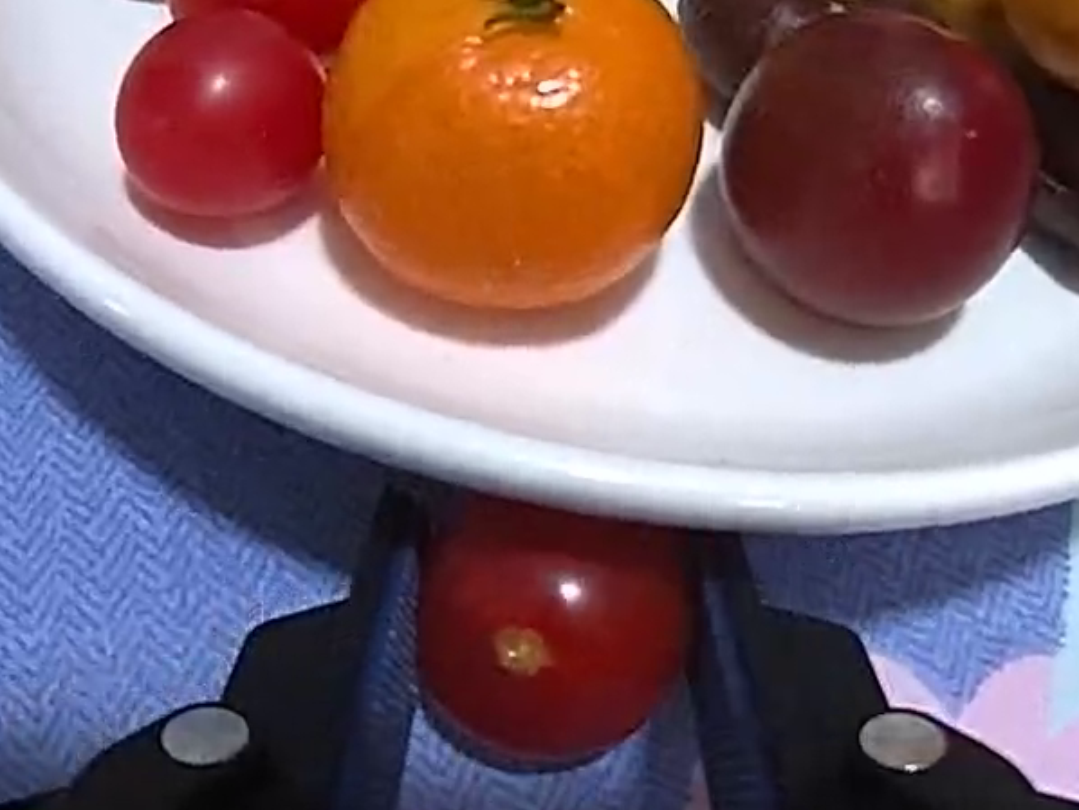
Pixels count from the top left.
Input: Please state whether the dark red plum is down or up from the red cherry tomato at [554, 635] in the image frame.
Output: Up.
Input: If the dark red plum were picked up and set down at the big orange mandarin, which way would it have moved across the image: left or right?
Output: Left.
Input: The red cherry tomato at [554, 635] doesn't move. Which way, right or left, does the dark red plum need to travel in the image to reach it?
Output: Left.
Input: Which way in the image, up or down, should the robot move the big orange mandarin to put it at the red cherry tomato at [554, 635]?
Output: Down.
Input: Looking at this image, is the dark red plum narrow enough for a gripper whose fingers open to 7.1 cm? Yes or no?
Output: Yes.
